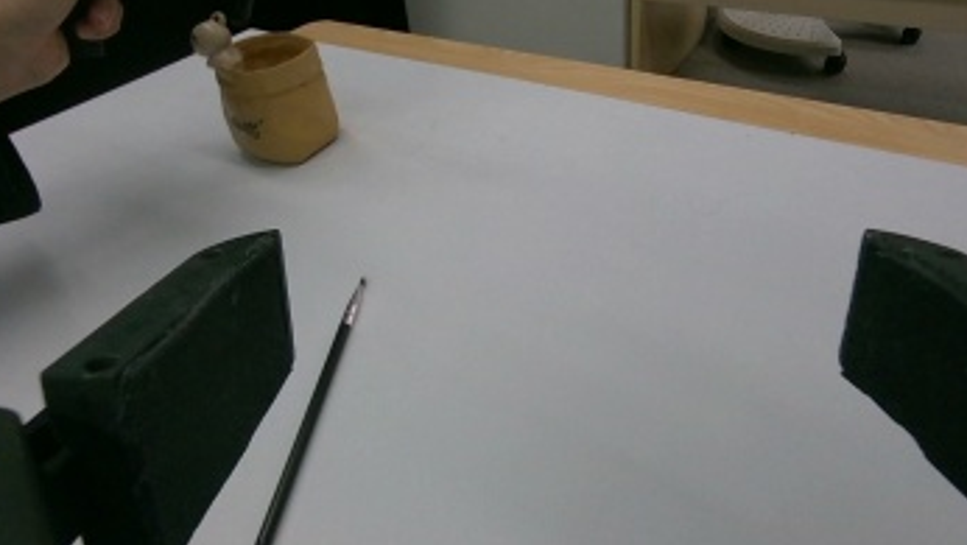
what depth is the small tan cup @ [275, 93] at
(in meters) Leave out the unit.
0.420
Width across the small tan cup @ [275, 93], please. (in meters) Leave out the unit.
0.075
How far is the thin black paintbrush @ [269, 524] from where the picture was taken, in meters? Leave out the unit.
0.230
